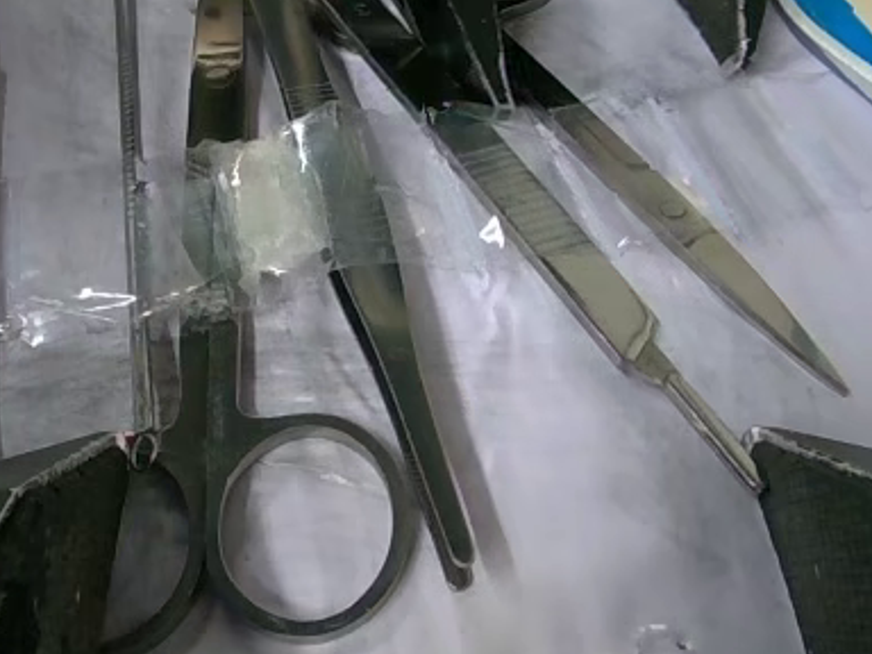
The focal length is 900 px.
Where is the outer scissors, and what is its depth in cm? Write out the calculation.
Pixel: (212, 439)
Endpoints: (152, 441), (403, 481)
Size in pixels = sqrt((403 - 152)**2 + (481 - 441)**2) = 254 px
True size ~ 2.9 cm
Distance = focal length * true size / size in pixels = 900 * 2.9 / 254 = 10.3 cm
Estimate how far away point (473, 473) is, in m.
0.099
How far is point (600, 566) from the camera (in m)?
0.093
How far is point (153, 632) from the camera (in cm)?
9.1
